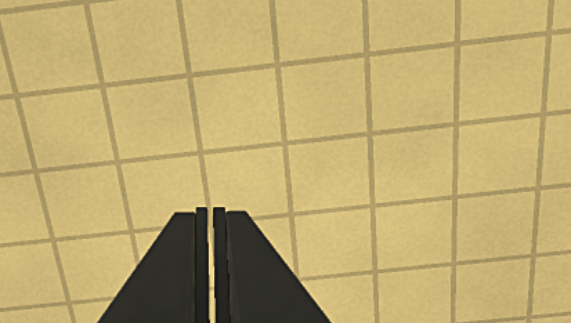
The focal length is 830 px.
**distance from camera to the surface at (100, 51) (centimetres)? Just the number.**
14.9

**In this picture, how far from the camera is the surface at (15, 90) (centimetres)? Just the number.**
15.1

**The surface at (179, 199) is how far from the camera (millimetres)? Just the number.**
166

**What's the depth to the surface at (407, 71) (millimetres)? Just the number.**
157

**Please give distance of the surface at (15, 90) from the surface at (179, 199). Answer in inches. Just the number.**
1.5

